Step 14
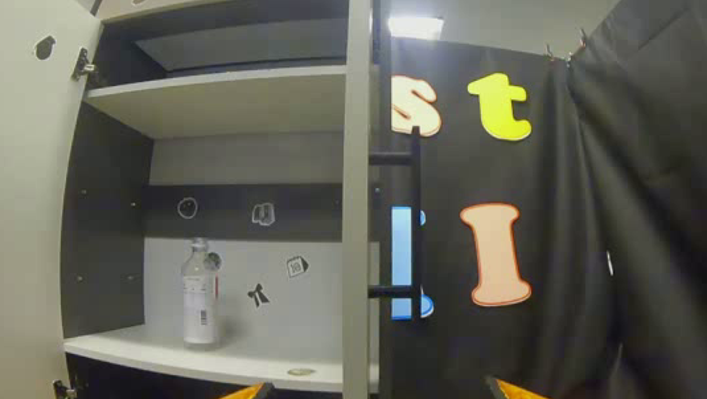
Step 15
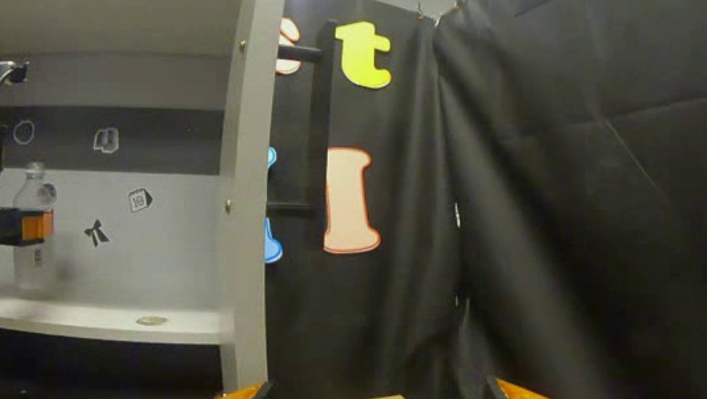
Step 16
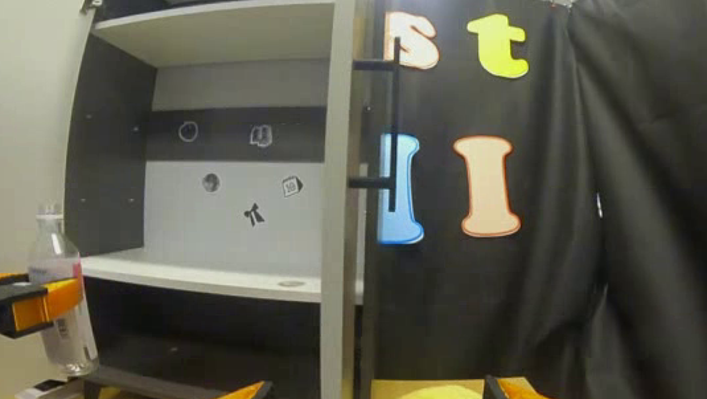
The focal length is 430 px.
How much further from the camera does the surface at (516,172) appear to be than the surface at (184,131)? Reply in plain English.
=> Roughly 22.0 cm.
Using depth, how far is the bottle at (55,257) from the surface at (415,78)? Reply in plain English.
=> Around 99.6 cm.
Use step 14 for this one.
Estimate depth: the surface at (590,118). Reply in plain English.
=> About 111.6 cm from the camera.
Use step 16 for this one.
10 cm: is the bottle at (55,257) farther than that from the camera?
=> yes
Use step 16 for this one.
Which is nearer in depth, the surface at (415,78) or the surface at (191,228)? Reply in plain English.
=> Going with the surface at (191,228).
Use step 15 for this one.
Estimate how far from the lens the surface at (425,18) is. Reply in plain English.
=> Looks like 133.1 cm.
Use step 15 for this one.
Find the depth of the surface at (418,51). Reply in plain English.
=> Around 126.6 cm.
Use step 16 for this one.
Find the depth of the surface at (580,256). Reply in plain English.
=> 101.8 cm, roughly.
